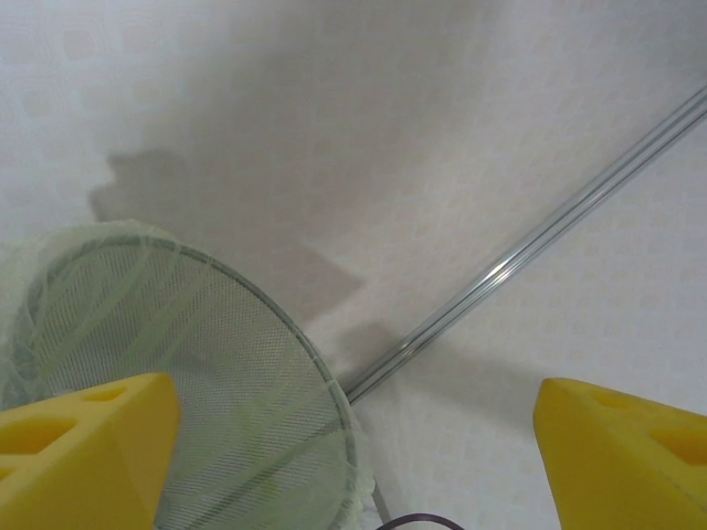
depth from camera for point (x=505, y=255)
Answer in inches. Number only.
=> 34.2
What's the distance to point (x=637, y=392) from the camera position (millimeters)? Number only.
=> 678
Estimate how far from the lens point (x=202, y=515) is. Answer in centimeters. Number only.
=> 42.3
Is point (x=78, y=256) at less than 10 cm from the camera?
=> no
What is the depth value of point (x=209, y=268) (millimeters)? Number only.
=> 401
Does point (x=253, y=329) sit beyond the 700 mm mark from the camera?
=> no
